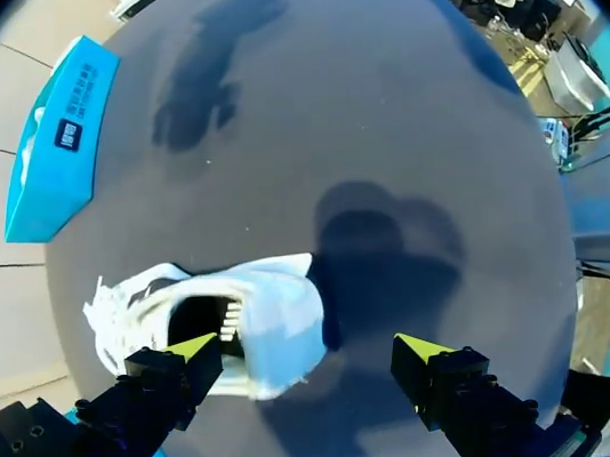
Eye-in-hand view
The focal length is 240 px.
From where this photo was taken, how far away is the point at 122,111? Tell me briefly.
=> The point at 122,111 sits about 11.4 inches away.
If I drew a straight line from the point at 475,170 to the point at 261,176, how long would it be? Tell me briefly.
=> Close to 8.1 inches.
Depth check: which is nearer the camera, the point at 141,229 or the point at 430,97? Tell me briefly.
=> The point at 430,97 is closer.
So how far away from us is the point at 272,53 in this picture? Tell me briefly.
=> 9.4 inches.
At what distance from the camera does the point at 475,170 appear? Tell me briefly.
=> Close to 7.2 inches.
